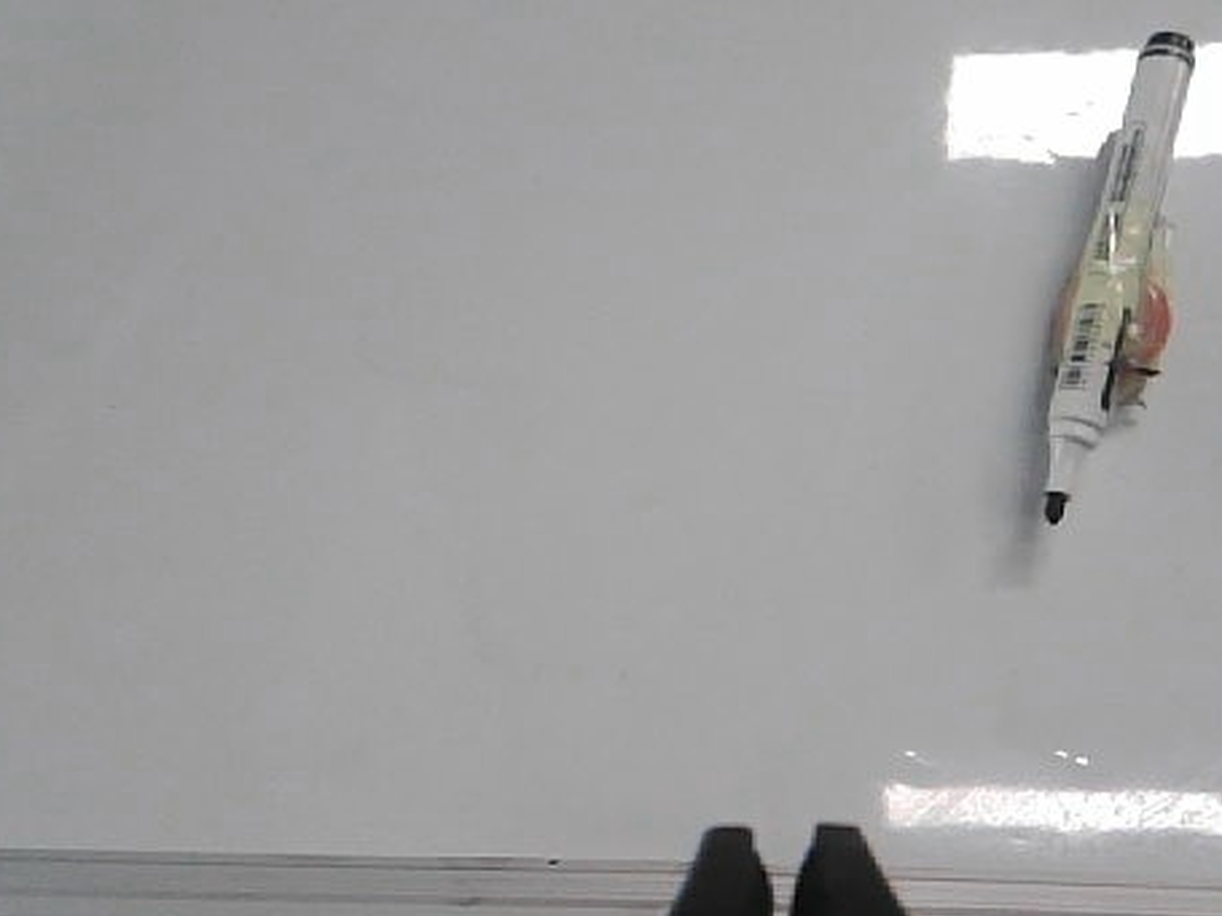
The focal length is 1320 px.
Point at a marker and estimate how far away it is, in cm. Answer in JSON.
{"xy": [1113, 329], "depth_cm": 33.6}
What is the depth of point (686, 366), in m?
0.358
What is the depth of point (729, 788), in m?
0.327
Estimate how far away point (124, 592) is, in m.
0.341
